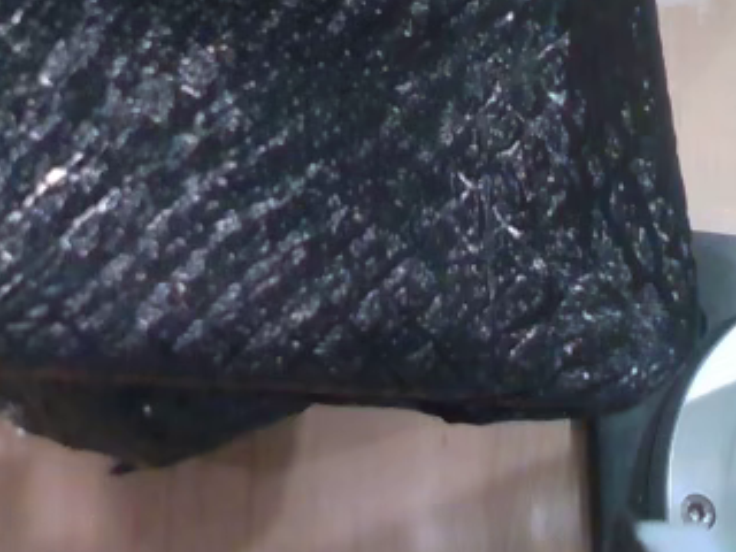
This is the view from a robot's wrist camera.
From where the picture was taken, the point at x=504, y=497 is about 34.4 cm away.
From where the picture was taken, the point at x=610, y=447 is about 35.0 cm away.
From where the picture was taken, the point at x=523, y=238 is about 25.5 cm away.
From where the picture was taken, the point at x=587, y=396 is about 25.5 cm away.
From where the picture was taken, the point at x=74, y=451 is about 31.9 cm away.
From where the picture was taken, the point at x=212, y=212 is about 23.8 cm away.
